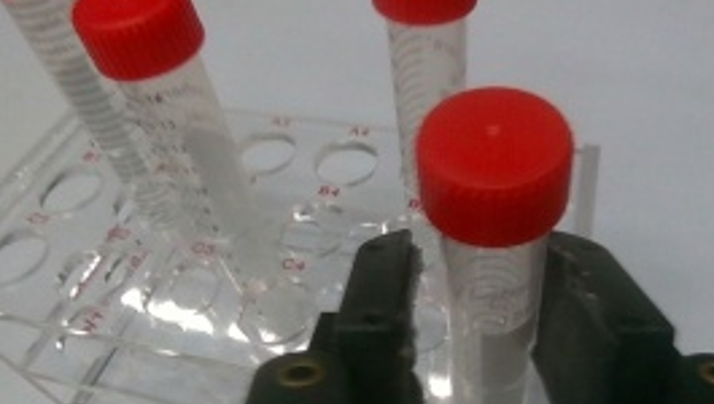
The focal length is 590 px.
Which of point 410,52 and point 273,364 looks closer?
point 273,364

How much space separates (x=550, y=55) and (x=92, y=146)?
0.22m

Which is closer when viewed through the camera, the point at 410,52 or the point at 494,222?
the point at 494,222

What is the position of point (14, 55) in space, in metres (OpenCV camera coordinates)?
(-0.194, -0.083, 0.365)

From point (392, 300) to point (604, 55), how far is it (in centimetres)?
26.2

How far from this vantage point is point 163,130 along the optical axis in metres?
0.12

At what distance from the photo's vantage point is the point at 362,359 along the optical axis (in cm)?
7.3

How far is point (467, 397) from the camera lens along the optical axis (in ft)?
0.31

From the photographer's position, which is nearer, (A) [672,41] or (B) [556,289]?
(B) [556,289]

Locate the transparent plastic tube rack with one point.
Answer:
[184, 292]

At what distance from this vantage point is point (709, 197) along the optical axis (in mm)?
222

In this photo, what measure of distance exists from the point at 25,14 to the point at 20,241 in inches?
2.17

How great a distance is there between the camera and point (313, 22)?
0.35 metres

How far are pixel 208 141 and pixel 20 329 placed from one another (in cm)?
14.8

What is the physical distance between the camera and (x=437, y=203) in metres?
0.06

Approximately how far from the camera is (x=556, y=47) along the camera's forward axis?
0.997ft

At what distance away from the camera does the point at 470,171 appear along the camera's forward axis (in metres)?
0.06

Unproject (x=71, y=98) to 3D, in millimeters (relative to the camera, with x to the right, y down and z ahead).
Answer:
(-75, -27, 166)
